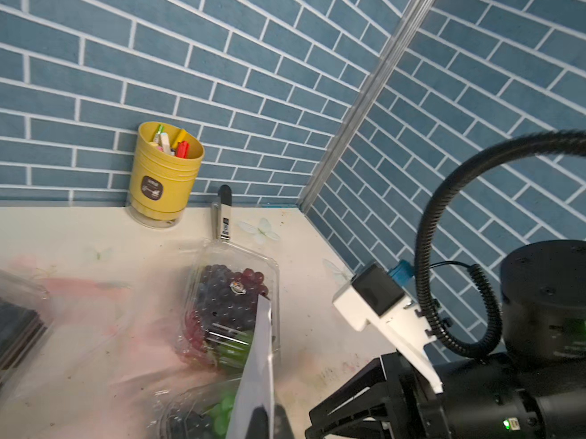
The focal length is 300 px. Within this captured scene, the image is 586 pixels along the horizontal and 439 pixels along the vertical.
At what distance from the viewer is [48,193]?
502 millimetres

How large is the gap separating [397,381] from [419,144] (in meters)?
0.65

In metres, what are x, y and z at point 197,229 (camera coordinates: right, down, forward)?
(-0.207, 0.022, 0.623)

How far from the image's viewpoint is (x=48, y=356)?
323 millimetres

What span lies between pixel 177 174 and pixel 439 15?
686 mm

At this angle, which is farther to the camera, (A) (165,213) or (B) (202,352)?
(A) (165,213)

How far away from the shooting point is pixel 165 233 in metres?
0.57

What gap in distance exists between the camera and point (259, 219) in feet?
2.53

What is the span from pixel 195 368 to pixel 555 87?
77.7cm

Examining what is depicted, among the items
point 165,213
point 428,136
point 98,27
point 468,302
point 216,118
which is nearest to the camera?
point 98,27

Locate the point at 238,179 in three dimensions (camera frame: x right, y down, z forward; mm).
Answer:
(-146, -94, 773)

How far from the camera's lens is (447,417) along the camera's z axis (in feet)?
0.67

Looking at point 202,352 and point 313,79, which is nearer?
point 202,352

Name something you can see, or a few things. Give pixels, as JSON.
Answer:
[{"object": "sheet", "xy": [258, 370]}]

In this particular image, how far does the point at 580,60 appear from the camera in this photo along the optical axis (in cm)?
59.2

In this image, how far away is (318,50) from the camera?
26.85 inches

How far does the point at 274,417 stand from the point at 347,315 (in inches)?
5.42

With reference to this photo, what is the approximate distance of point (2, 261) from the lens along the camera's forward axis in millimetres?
375
